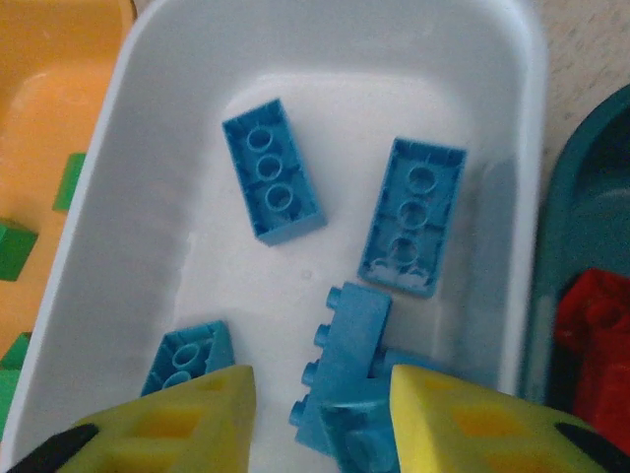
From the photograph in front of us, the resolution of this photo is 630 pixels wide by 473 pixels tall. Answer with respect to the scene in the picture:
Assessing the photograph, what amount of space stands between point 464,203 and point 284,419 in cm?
12.7

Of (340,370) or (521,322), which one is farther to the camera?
(340,370)

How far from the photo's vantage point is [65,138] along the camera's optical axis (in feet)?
0.808

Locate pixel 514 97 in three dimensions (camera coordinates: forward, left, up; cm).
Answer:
(12.7, -6.6, 4.7)

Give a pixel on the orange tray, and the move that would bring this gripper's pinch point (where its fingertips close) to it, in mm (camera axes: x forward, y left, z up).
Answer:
(50, 79), offset (163, 180, 143)

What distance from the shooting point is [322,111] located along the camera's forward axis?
19.9cm

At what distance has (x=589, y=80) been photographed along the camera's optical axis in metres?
0.177

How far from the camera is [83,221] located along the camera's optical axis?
0.149m

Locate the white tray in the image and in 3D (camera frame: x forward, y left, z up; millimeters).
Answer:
(138,168), at (173, 80, 33)

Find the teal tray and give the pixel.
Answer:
[576, 217]

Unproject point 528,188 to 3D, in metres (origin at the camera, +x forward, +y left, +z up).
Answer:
(0.114, -0.063, 0.015)

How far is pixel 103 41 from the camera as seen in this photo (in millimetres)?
226

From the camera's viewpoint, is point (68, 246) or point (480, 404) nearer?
point (480, 404)

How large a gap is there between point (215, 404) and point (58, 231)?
0.217m

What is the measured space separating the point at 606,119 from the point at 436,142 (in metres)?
0.078

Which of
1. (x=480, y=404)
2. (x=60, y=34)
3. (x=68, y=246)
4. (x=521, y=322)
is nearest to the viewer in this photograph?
(x=480, y=404)

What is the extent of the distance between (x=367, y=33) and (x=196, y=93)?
8.8cm

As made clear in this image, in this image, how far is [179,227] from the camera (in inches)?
7.93

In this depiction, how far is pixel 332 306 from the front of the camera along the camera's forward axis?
15.7 centimetres

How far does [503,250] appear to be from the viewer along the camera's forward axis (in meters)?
0.119
